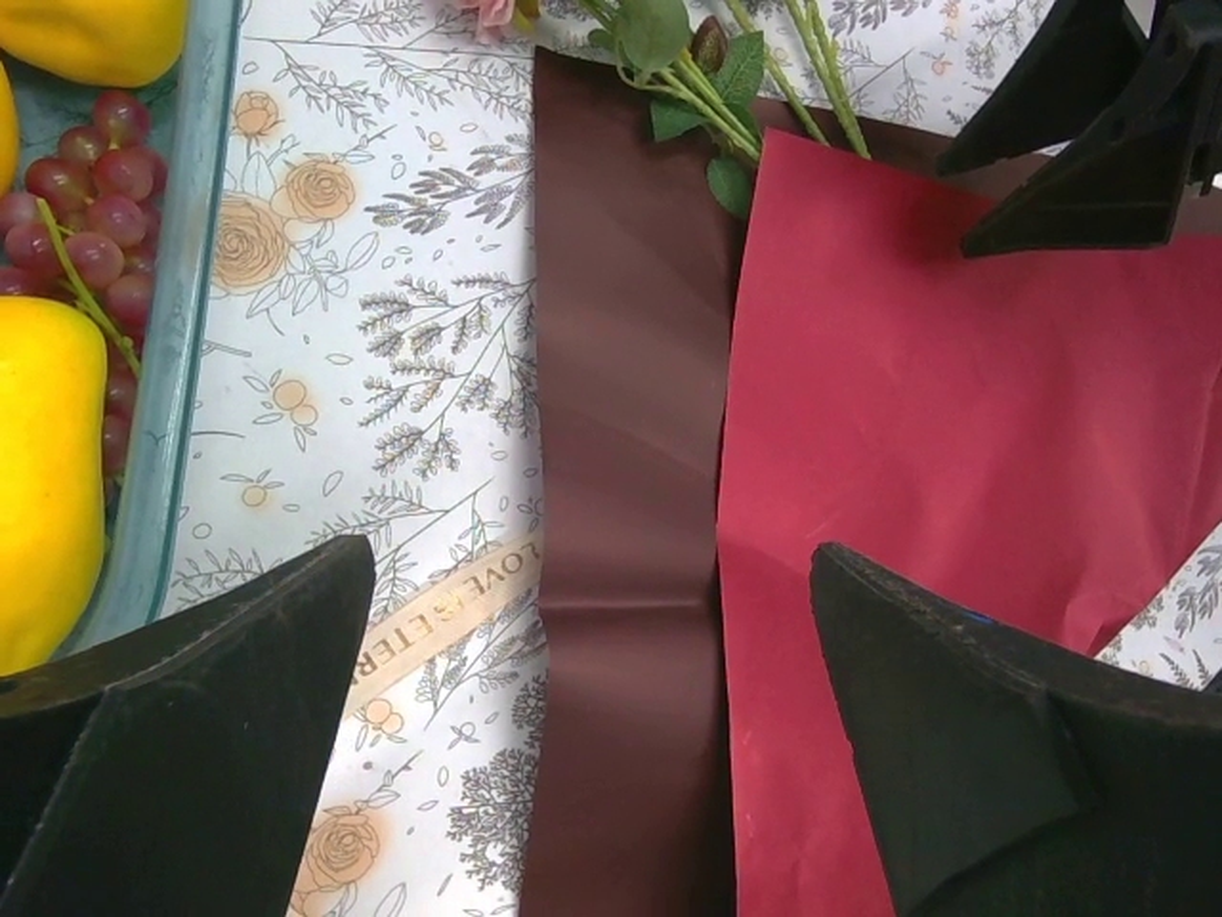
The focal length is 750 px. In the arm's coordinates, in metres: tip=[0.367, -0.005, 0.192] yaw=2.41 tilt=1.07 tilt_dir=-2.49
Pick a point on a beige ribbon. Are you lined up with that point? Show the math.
Beige ribbon: at (426, 625)
Going straight down, the gripper lands at: (461, 570)
Error right in the image ≈ -0.014 m
Error up in the image ≈ -0.022 m
Image right, in the arm's axes = (cos(yaw), sin(yaw)) = (cos(2.41), sin(2.41)) = (-0.744, 0.668)
Image up, in the arm's axes = (-sin(yaw), cos(yaw)) = (-0.668, -0.744)
Move = error right · image right + error up · image up = -0.014 · (-0.744, 0.668) + (-0.022) · (-0.668, -0.744) = (0.025, 0.007) m
Goal = tip + move = (0.367, -0.005) + (0.025, 0.007) = (0.392, 0.002) m
Distance to move = √(0.025² + 0.007²) = 0.026 m
Lined up (within 0.02 m)? 0.026 ≥ 0.02, so no
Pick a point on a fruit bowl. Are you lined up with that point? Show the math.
Fruit bowl: at (188, 104)
Going straight down, the gripper lands at: (461, 570)
Error right in the image ≈ -0.098 m
Error up in the image ≈ 0.135 m
Image right, in the arm's axes = (cos(yaw), sin(yaw)) = (cos(2.41), sin(2.41)) = (-0.744, 0.668)
Image up, in the arm's axes = (-sin(yaw), cos(yaw)) = (-0.668, -0.744)
Move = error right · image right + error up · image up = -0.098 · (-0.744, 0.668) + 0.135 · (-0.668, -0.744) = (-0.017, -0.166) m
Goal = tip + move = (0.367, -0.005) + (-0.017, -0.166) = (0.350, -0.171) m
Distance to move = √((-0.017)² + (-0.166)²) = 0.167 m
Lined up (within 0.02 m)? 0.167 ≥ 0.02, so no
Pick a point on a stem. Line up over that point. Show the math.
Stem: at (778, 75)
Going straight down, the gripper lands at: (461, 570)
Error right in the image ≈ 0.152 m
Error up in the image ≈ 0.255 m
Image right, in the arm's axes = (cos(yaw), sin(yaw)) = (cos(2.41), sin(2.41)) = (-0.744, 0.668)
Image up, in the arm's axes = (-sin(yaw), cos(yaw)) = (-0.668, -0.744)
Move = error right · image right + error up · image up = 0.152 · (-0.744, 0.668) + 0.255 · (-0.668, -0.744) = (-0.283, -0.088) m
Goal = tip + move = (0.367, -0.005) + (-0.283, -0.088) = (0.084, -0.093) m
Distance to move = √((-0.283)² + (-0.088)²) = 0.296 m
Lined up before moving (within 0.02 m)? 0.296 ≥ 0.02, so no
